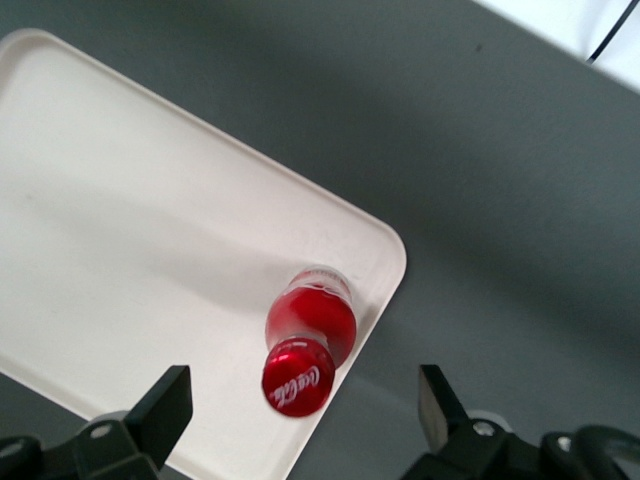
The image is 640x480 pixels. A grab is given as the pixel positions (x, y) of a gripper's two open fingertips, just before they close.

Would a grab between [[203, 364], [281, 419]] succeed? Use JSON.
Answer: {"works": false, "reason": "slips"}

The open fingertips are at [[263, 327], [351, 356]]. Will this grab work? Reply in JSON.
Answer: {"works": true}

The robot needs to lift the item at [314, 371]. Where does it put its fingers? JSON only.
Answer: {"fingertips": [[248, 348], [355, 366]]}

